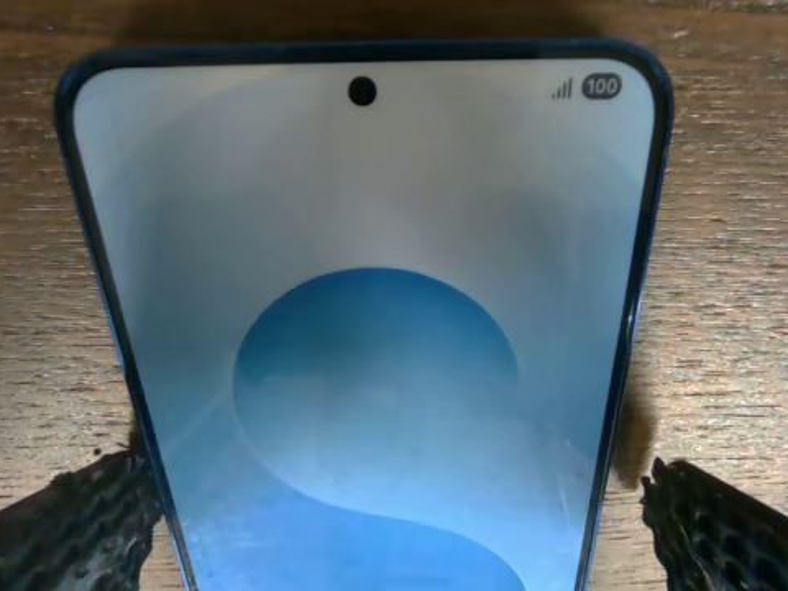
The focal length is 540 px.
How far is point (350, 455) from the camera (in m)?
0.086
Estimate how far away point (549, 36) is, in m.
0.071
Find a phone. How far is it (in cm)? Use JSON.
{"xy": [366, 206], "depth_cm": 6.9}
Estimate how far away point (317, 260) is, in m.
0.072
